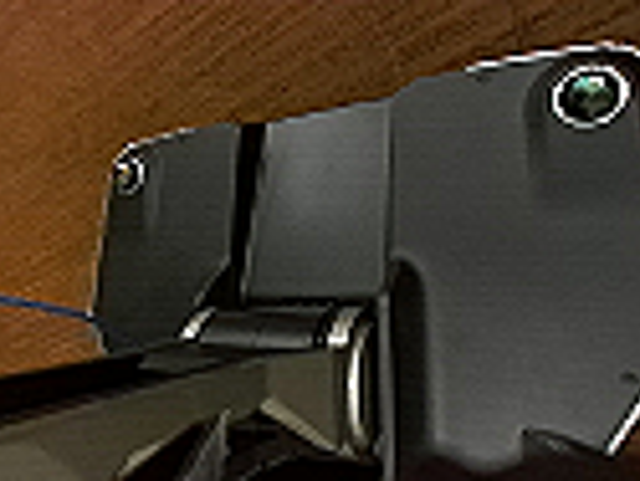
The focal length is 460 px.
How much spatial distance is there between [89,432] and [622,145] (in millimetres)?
425

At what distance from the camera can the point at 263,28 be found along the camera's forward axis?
2.726ft

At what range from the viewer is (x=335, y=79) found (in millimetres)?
728

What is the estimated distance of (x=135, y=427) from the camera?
0.19m

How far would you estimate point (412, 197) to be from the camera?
1.478 feet

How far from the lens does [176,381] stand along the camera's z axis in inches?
8.68

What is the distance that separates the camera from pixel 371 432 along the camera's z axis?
371 mm

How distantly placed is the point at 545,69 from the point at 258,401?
1.230ft

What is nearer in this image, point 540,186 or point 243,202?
point 540,186

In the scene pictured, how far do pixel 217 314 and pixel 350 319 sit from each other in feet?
0.43

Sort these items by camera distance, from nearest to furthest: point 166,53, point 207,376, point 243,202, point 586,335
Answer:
point 207,376 < point 586,335 < point 243,202 < point 166,53

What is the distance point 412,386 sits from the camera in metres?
0.42

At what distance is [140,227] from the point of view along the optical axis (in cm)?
60.6

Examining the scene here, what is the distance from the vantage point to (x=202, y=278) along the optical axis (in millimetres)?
547

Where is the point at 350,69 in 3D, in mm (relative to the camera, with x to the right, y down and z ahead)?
(48, -270, 729)

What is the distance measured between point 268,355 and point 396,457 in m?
0.16

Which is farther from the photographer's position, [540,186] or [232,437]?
[540,186]

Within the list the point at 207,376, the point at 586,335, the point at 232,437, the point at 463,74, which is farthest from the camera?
the point at 463,74

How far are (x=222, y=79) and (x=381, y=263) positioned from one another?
0.55 metres

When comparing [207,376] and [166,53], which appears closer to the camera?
[207,376]

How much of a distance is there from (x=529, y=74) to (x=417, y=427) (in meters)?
0.33

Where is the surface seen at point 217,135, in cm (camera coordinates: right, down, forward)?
(-12.6, -12.9, 56.2)

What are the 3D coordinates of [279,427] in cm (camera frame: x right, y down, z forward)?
(-2.8, 12.9, 31.7)
